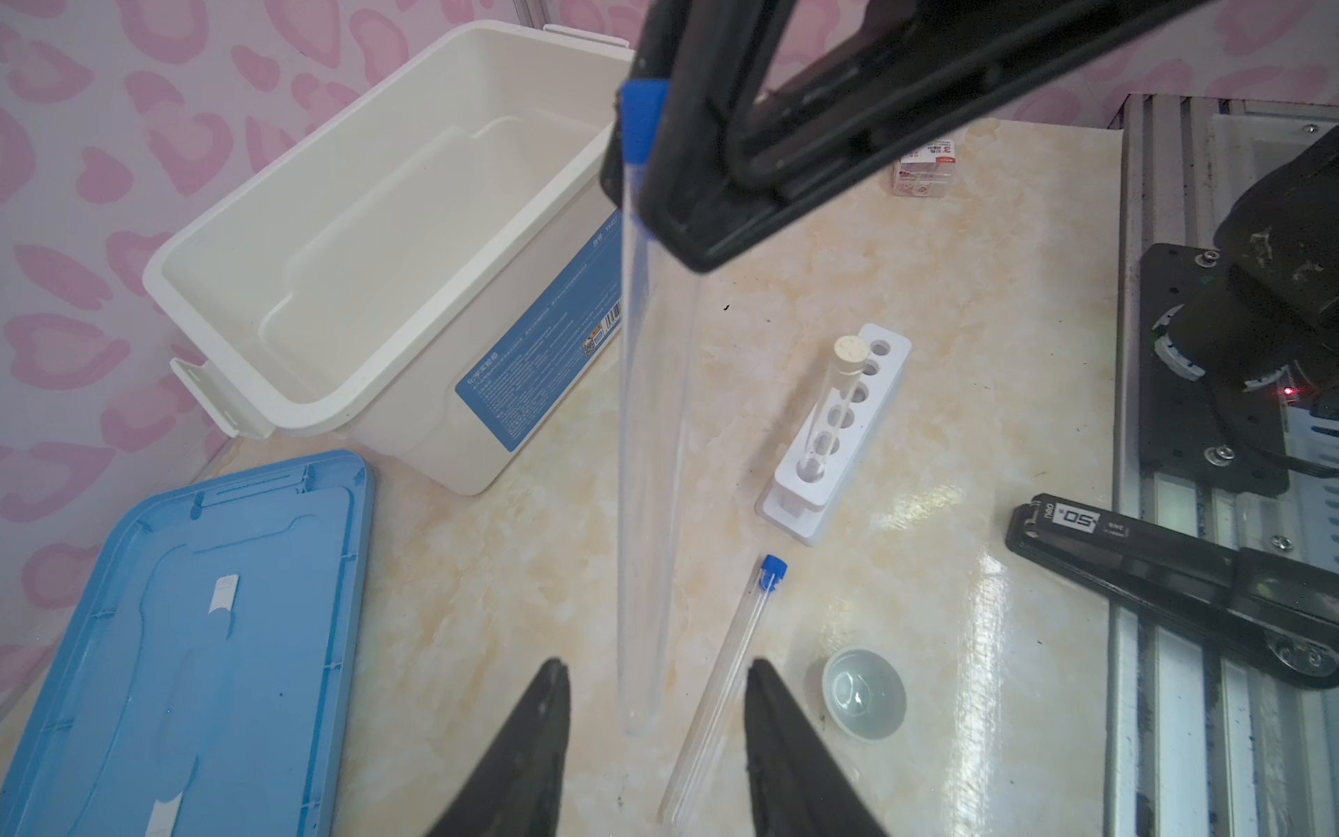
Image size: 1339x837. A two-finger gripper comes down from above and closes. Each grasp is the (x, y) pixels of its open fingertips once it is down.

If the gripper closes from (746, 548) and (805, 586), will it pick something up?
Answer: Yes

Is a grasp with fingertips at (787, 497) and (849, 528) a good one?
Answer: No

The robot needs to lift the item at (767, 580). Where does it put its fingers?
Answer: [[746, 562], [794, 593]]

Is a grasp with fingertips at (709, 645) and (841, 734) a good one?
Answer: No

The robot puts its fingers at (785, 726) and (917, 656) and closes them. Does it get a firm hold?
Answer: Yes

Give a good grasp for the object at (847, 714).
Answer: [[840, 631], [867, 764]]

